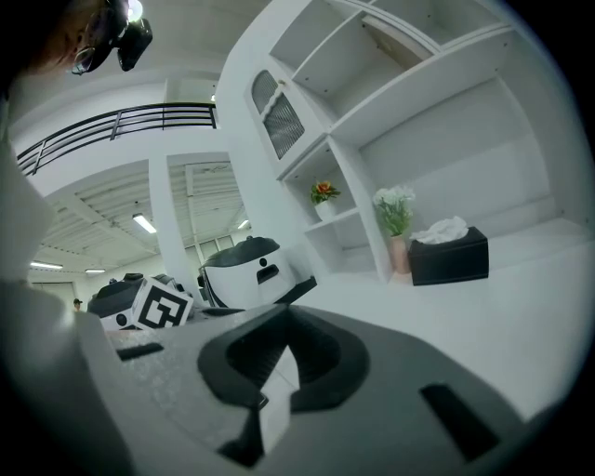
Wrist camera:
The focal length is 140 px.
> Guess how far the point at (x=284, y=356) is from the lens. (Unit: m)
Looks like 0.256 meters.
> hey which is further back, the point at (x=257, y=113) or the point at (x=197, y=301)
Probably the point at (x=197, y=301).
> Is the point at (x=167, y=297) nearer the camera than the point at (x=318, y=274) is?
yes
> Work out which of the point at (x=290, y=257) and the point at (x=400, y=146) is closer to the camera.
That's the point at (x=400, y=146).
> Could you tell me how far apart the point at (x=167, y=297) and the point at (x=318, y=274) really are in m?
approx 0.542 meters
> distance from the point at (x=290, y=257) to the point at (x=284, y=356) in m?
Close to 0.902 meters.
